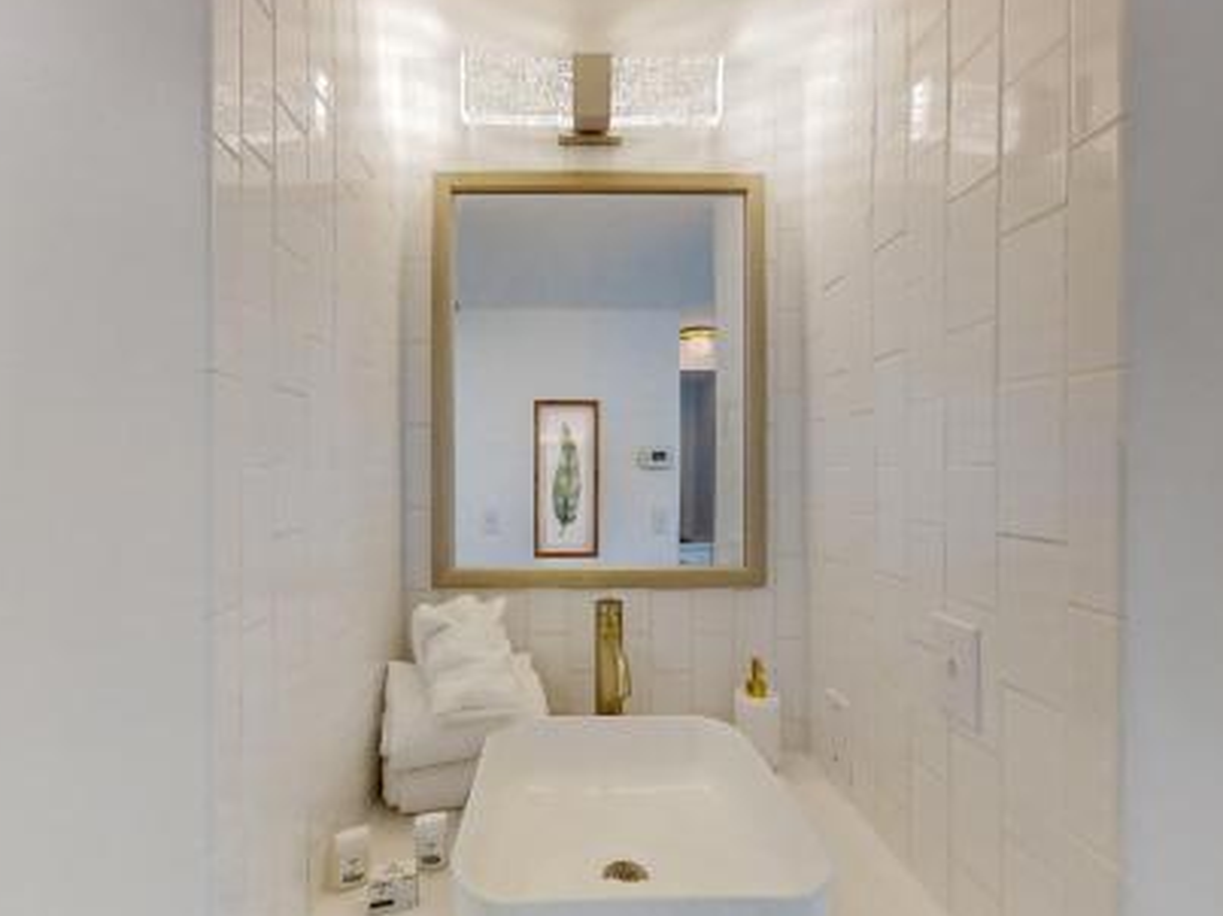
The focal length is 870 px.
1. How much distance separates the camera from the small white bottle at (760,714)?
The camera is 135.1 centimeters from the small white bottle at (760,714).
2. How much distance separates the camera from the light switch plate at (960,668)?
The camera is 95.0 centimeters from the light switch plate at (960,668).
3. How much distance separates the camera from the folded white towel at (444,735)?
The camera is 122.7 centimeters from the folded white towel at (444,735).
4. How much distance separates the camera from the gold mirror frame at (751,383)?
The camera is 145.9 centimeters from the gold mirror frame at (751,383).
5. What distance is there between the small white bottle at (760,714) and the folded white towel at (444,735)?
It's about 48.8 centimeters.
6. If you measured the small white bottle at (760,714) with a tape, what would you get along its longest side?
around 17.3 centimeters
